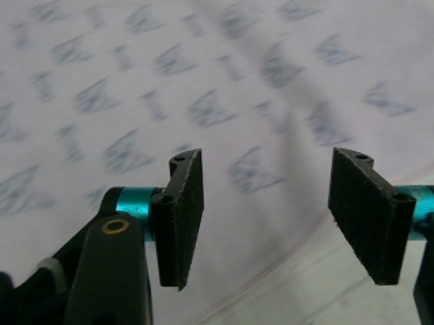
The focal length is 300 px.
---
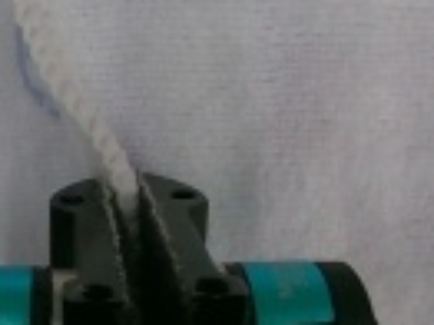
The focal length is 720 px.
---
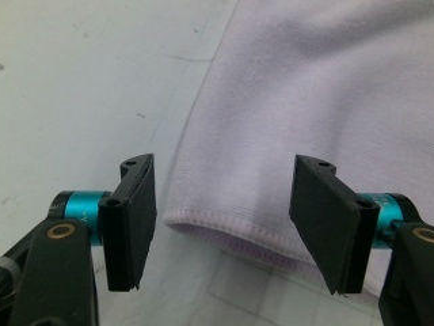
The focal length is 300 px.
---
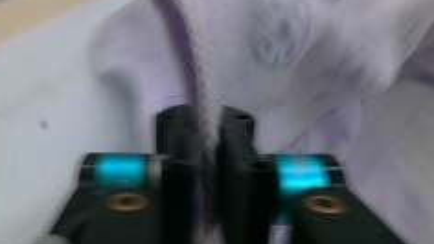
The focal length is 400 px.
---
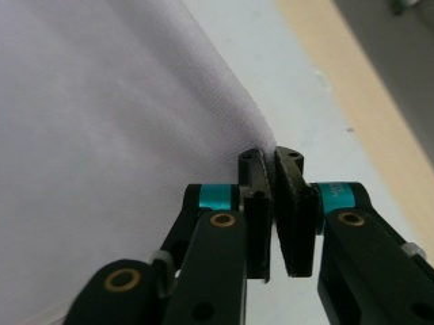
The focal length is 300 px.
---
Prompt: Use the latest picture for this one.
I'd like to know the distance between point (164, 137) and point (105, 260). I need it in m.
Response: 0.077 m or so.

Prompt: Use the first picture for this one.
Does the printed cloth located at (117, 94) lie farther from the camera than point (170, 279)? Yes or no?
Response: yes

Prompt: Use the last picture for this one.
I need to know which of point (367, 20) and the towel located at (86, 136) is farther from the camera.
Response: Point (367, 20), by depth.

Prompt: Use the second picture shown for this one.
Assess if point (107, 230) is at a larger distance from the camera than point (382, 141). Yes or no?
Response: no

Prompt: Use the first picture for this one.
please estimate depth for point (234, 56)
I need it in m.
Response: It's roughly 0.213 m from the lens.

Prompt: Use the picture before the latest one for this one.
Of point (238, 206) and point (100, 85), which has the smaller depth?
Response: Looks like point (238, 206).

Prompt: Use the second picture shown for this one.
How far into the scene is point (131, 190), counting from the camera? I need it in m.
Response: About 0.095 m from the camera.

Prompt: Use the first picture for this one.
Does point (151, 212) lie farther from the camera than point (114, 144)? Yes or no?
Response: no

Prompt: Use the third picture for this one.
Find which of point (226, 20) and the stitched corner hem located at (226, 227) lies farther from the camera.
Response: Probably point (226, 20).

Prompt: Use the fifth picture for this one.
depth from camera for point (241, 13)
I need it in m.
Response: Looks like 0.219 m.

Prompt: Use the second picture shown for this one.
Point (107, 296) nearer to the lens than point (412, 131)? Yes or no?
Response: yes

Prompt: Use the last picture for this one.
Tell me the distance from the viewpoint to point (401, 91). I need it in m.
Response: 1.102 m.

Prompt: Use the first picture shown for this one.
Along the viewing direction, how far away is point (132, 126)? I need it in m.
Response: Approximately 0.194 m.

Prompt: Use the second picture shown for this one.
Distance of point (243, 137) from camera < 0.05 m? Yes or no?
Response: no

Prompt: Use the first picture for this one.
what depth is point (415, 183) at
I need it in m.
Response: I'd estimate 0.167 m.

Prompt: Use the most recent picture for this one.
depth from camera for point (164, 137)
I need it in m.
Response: Looks like 0.176 m.

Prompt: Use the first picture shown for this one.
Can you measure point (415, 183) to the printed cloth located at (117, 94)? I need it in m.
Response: Best guess: 0.198 m.

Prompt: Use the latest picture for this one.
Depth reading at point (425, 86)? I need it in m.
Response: 1.137 m, roughly.

